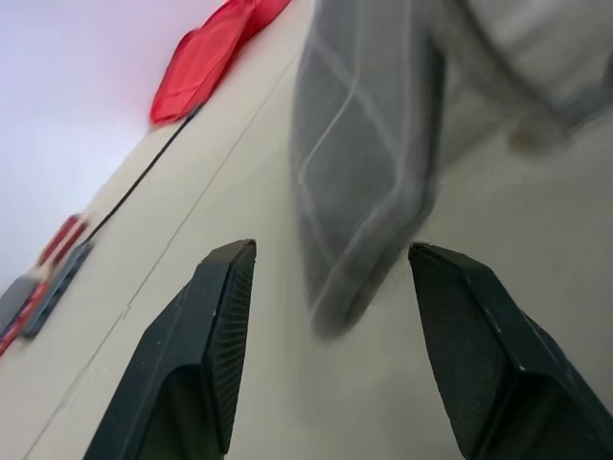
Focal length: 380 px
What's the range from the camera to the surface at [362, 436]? ~9.2cm
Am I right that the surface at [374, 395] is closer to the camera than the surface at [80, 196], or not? yes
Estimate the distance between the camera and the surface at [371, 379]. ~10.5cm
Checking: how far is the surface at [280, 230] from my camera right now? ~20.2cm
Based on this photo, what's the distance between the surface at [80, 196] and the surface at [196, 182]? ~38.6cm
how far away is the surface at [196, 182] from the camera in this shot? ~35.2cm
